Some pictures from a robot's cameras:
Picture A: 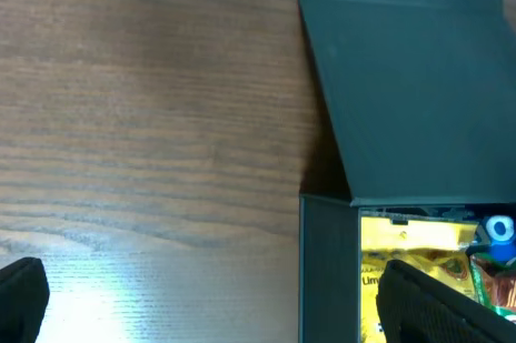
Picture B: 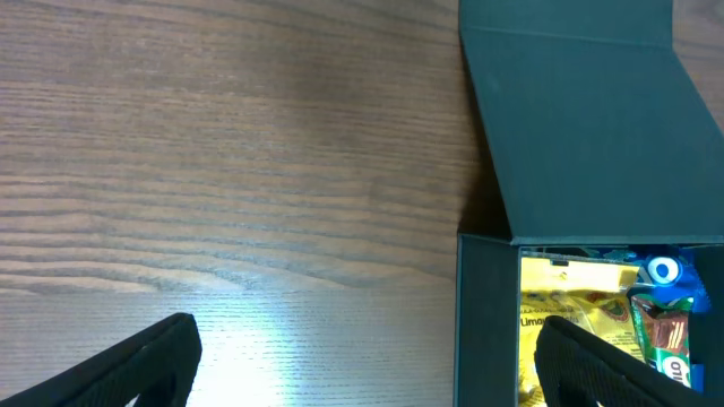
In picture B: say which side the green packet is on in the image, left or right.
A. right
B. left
A
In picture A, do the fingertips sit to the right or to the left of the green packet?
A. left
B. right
A
